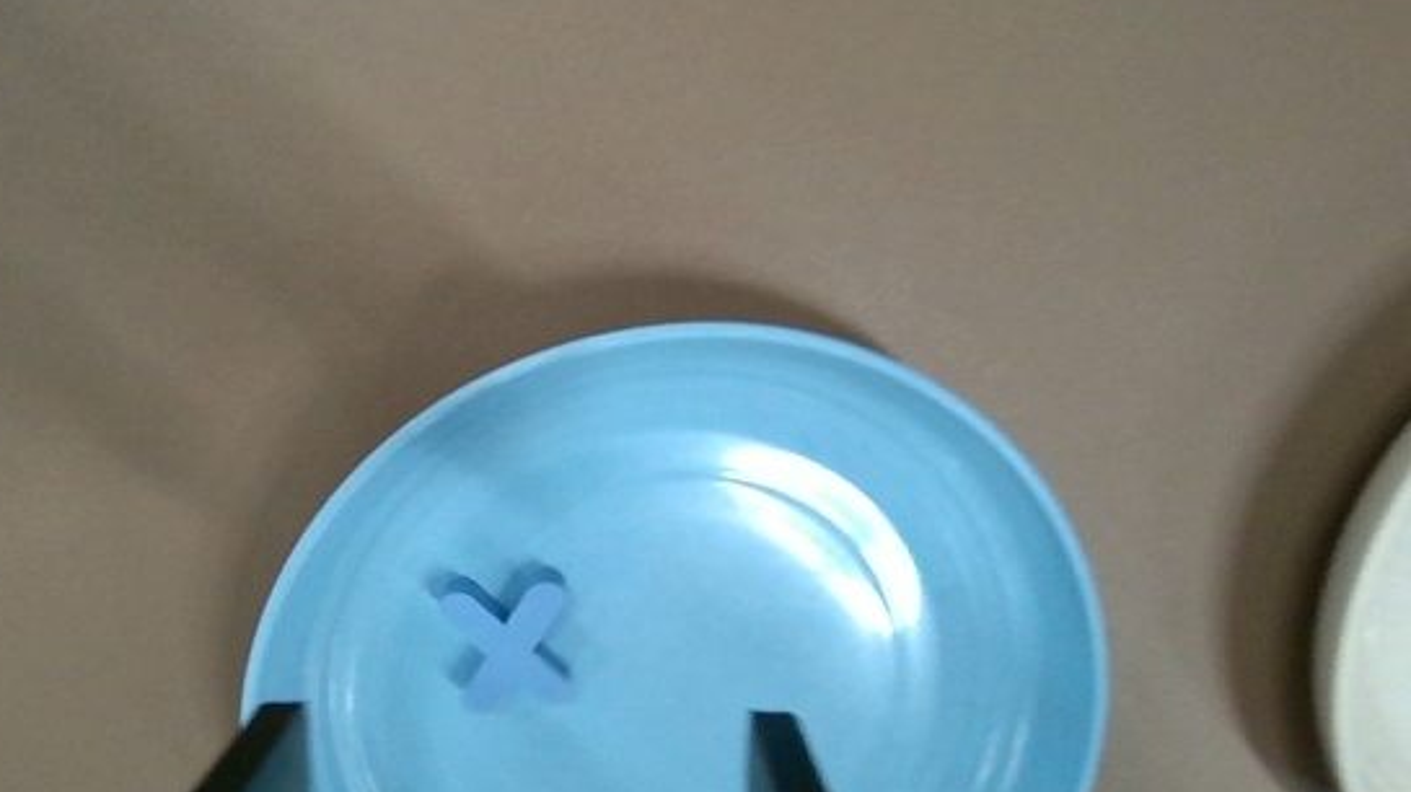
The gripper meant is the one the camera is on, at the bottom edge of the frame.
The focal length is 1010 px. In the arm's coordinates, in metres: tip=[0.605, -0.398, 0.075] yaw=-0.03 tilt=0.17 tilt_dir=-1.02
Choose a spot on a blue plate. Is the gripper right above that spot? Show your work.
Blue plate: pixel (1000, 542)
Going straight down, the gripper lands at: (517, 603)
Gap right in the image ≈ 0.112 m
Gap up in the image ≈ 0.011 m
Image right, in the arm's axes = (cos(yaw), sin(yaw)) = (cos(-0.03), sin(-0.03)) = (1.000, -0.030)
Image up, in the arm's axes = (-sin(yaw), cos(yaw)) = (0.030, 1.000)
Move = gap right × image right + gap up × image up = 0.112 × (1.000, -0.030) + 0.011 × (0.030, 1.000) = (0.112, 0.008) m
Goal = tip + move = (0.605, -0.398) + (0.112, 0.008) = (0.717, -0.390) m
Length of the move = √(0.112² + 0.008²) = 0.112 m
Lined up (within 0.02 m)? 0.112 ≥ 0.02, so no
